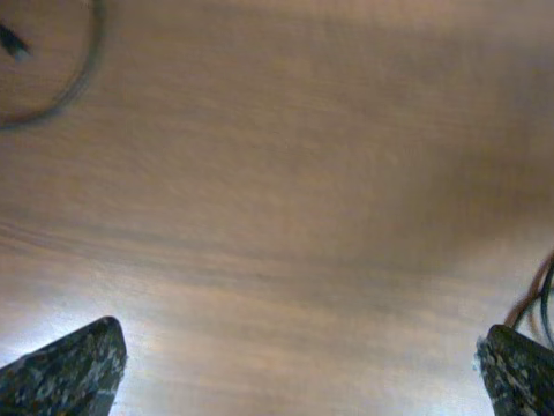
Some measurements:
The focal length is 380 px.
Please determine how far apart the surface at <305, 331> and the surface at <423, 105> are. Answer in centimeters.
~24.7 centimeters
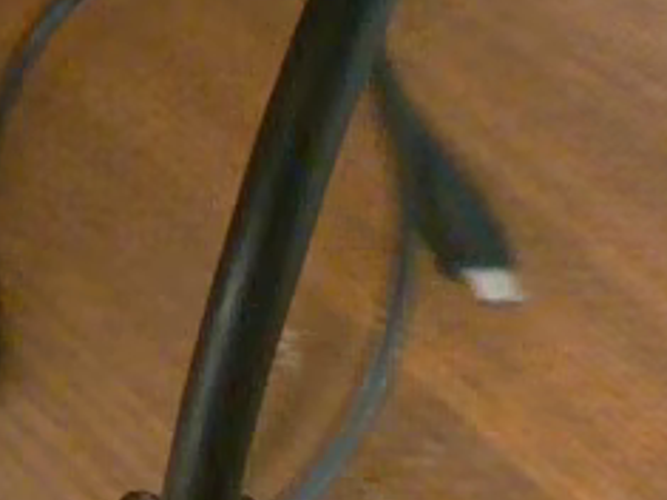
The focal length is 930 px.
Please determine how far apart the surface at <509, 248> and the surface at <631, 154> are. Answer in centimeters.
~4.3 centimeters
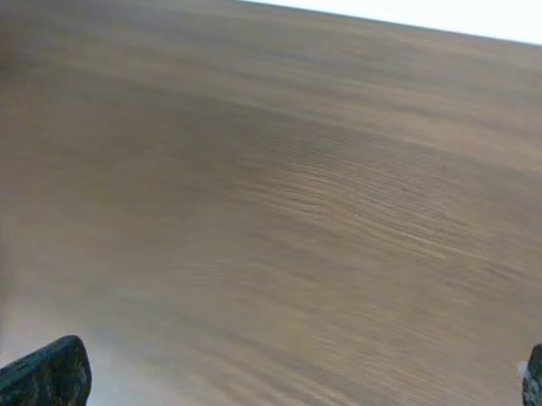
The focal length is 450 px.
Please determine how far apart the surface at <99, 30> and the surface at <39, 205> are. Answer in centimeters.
~25.5 centimeters
